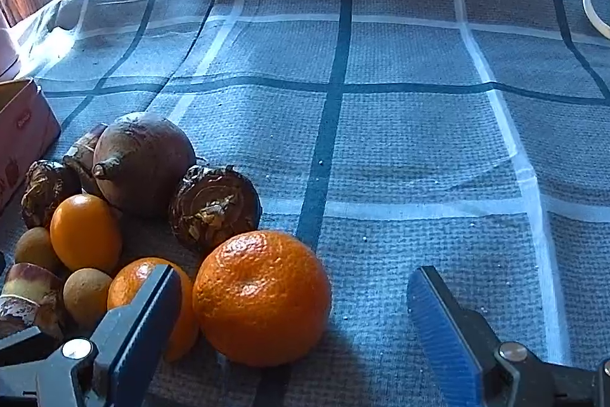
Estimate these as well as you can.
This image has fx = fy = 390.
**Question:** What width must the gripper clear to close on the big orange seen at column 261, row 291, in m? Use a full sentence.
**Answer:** The big orange seen at column 261, row 291 has a width of 0.044 metres.

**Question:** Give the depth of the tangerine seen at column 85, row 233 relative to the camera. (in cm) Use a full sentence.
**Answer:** Looking through the camera, the tangerine seen at column 85, row 233 is about 15.1 centimetres away.

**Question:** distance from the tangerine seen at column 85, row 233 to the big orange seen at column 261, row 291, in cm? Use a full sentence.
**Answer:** The distance separating the tangerine seen at column 85, row 233 and the big orange seen at column 261, row 291 is roughly 9.0 centimetres.

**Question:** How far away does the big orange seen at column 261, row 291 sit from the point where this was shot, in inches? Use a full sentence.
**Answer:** Seen from the camera, the big orange seen at column 261, row 291 lies at a depth of 4.4 inches.

